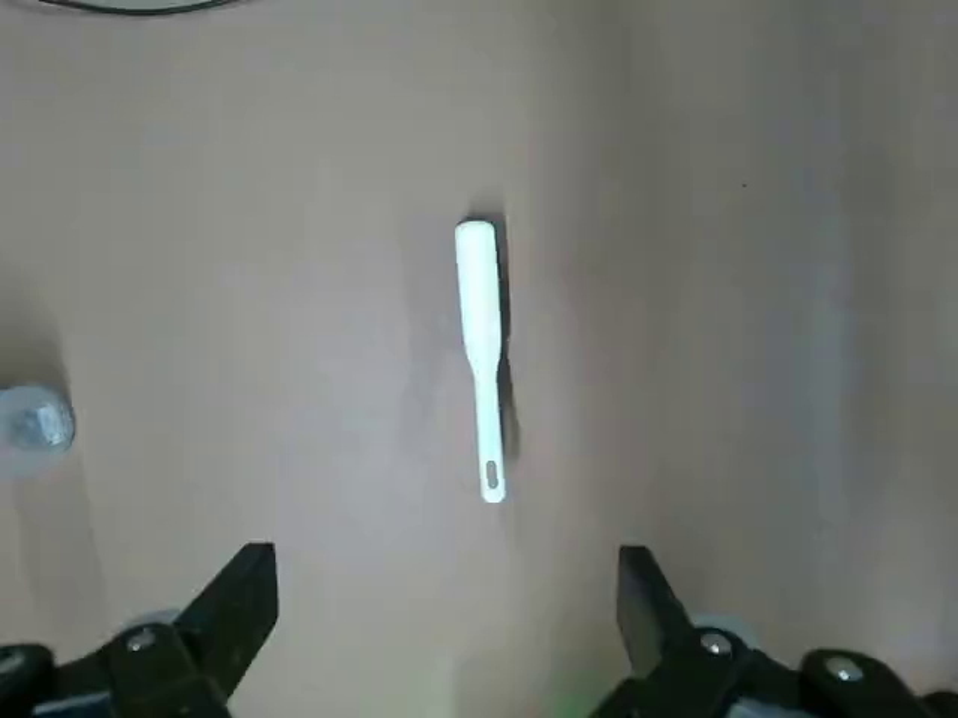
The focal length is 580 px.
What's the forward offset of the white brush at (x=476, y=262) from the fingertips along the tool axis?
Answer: Approx. 16.8 inches.
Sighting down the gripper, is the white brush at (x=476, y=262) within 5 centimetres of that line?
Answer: No.
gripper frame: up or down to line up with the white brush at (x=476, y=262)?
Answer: Up.
